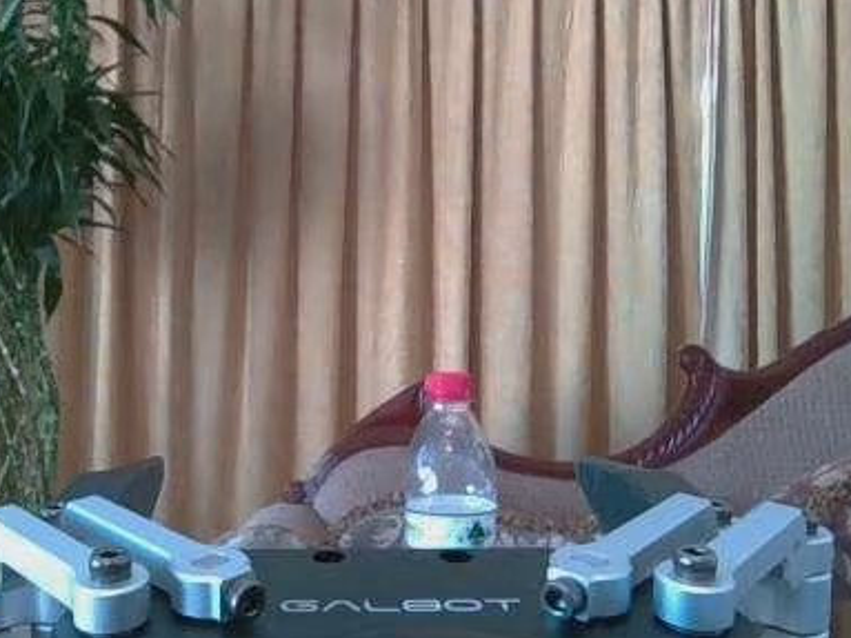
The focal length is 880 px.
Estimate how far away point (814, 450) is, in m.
1.76
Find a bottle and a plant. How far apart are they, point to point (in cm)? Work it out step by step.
Bottle: at (449, 494), depth ≈ 57.3 cm
Plant: at (5, 138), depth ≈ 193.8 cm
Difference in the image plane ≈ 91.0 cm
Depth difference = 193.8 - 57.3 = 136.5 cm
Straight-line distance = √(difference in the image plane² + depth difference²) = √(91.0² + 136.5²) = 164.1 cm
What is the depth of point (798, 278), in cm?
238.7
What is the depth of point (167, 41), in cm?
269.4
